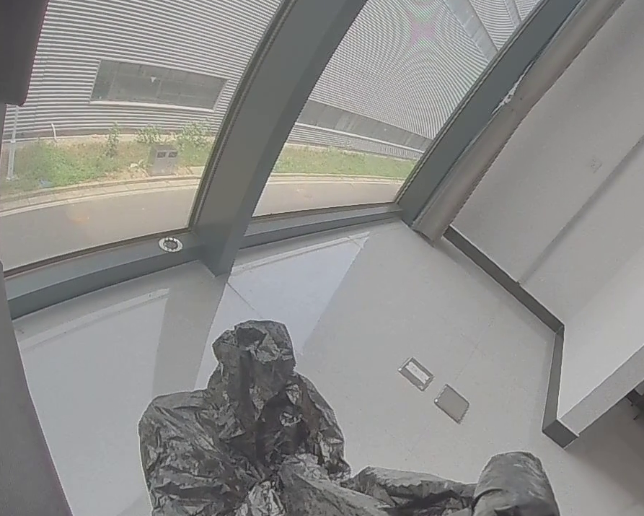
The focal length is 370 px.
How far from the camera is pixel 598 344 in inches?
54.96

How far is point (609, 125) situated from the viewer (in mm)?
1836

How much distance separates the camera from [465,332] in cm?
165.2

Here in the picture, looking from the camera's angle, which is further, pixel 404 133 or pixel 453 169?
pixel 453 169

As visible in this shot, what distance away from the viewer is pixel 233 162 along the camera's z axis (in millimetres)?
1095

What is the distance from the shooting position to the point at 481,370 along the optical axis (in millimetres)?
1446

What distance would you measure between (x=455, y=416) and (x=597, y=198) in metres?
1.813

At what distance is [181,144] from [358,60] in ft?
2.136

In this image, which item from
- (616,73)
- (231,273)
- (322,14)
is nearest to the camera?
(322,14)

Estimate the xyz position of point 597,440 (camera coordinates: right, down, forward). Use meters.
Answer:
(1.311, 0.898, 1.341)

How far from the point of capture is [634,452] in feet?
4.529

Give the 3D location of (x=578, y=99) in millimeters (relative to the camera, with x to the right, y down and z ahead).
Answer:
(1501, -1082, 1914)

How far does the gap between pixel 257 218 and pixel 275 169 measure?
0.665 ft

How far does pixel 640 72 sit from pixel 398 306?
6.894 feet

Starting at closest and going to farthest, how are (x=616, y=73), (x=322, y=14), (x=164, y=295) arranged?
(x=322, y=14) → (x=164, y=295) → (x=616, y=73)

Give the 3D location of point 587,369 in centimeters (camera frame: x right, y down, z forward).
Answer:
(114.8, 47.7, 130.6)

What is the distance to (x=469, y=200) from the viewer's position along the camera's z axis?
2.462 m

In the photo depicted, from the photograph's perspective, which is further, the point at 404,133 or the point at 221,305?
the point at 404,133

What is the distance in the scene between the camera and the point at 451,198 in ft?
7.356

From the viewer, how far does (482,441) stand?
1.085 metres

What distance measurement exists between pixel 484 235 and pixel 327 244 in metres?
1.306

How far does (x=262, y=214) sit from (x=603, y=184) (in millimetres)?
2029
